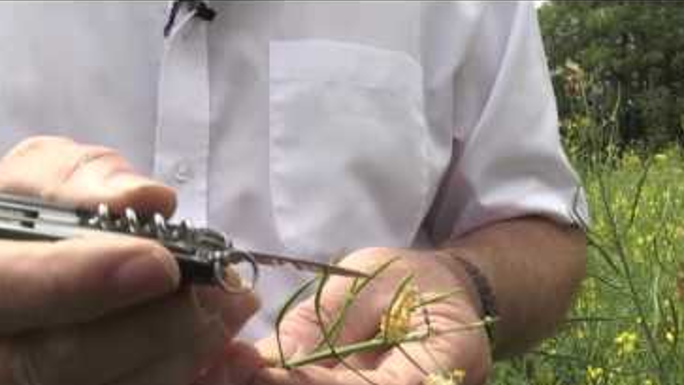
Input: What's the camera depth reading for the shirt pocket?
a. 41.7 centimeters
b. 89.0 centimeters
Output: b
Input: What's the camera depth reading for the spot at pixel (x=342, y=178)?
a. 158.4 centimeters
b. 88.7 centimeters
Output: b
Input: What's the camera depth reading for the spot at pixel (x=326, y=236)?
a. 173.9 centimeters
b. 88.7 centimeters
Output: b
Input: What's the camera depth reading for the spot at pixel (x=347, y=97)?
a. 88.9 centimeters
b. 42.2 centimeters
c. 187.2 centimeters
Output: a
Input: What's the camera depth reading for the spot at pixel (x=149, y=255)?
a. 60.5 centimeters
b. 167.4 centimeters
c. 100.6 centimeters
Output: a
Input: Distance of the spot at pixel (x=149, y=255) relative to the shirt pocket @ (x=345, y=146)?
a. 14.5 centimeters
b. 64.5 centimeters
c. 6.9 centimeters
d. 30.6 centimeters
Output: d
